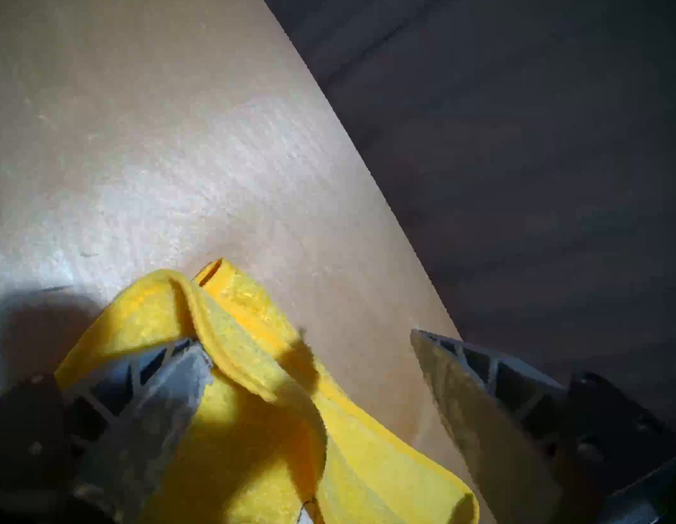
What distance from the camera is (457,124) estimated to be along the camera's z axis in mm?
712

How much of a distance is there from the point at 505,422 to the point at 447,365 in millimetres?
29

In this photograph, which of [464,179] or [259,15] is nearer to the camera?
[259,15]

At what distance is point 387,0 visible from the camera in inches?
23.76

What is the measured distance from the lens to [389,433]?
19.9 cm

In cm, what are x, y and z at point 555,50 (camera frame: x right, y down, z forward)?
(44.9, -42.6, 53.1)

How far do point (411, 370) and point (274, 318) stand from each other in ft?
0.51

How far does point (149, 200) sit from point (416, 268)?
0.801 feet

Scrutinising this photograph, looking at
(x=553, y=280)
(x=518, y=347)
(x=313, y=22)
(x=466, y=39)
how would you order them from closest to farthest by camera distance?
(x=466, y=39) < (x=313, y=22) < (x=553, y=280) < (x=518, y=347)

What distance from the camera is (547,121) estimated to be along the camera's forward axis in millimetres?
617

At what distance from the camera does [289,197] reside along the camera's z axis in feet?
0.66

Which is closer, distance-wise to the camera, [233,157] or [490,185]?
[233,157]

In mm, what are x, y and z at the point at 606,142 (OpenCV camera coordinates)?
(581, -253, 576)

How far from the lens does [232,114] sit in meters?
0.18

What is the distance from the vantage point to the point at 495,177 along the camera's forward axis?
0.74 metres

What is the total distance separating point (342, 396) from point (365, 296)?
0.08m

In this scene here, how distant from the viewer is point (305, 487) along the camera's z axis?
5.55 inches

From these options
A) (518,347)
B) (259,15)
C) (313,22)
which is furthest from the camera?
(518,347)

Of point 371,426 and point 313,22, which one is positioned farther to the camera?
point 313,22

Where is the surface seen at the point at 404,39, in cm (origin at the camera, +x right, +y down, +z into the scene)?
(15.5, -50.6, 64.5)

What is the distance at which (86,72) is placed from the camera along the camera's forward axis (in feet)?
0.39

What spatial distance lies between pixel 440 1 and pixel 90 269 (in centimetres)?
78.4

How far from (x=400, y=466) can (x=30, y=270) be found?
230 millimetres
